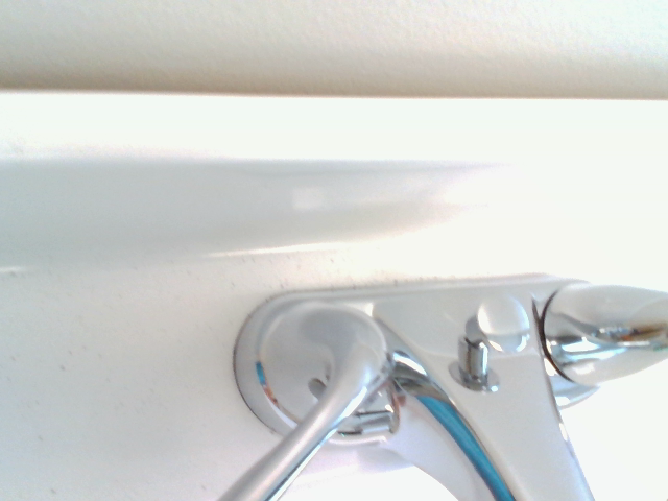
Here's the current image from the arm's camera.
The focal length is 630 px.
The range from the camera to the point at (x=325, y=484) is 210 millimeters.
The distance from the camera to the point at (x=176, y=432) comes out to 193 millimeters.
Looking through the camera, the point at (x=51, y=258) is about 190 millimeters away.
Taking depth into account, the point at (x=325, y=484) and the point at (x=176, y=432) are 53 millimeters apart.
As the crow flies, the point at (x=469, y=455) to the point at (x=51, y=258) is 134 millimeters.
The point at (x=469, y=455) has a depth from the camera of 178 millimeters.
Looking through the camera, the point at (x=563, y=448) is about 181 millimeters away.
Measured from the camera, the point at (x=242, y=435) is 199 millimeters away.
